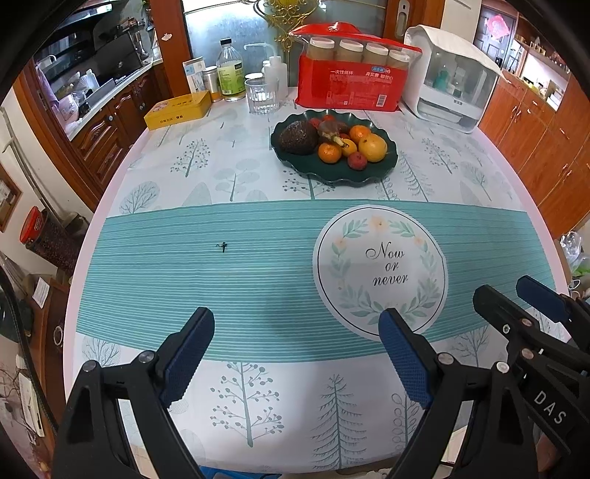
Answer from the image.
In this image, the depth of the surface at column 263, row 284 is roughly 277 mm.
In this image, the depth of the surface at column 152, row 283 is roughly 275 mm.
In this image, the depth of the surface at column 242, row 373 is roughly 224 mm.
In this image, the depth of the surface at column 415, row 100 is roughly 459 mm.
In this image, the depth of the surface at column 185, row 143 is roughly 431 mm.
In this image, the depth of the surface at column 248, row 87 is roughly 418 mm.
